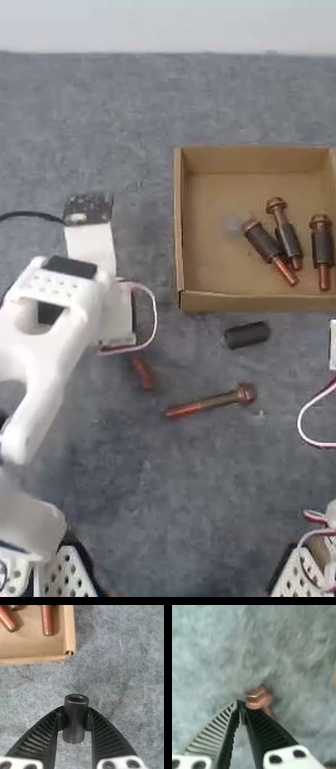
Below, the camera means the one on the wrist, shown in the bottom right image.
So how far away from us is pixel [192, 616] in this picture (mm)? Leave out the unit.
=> 92
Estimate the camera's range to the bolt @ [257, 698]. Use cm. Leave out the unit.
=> 10.8
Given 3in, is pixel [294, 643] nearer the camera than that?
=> No
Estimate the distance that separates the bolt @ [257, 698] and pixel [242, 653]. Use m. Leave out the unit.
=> 0.032
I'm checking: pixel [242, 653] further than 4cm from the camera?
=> Yes
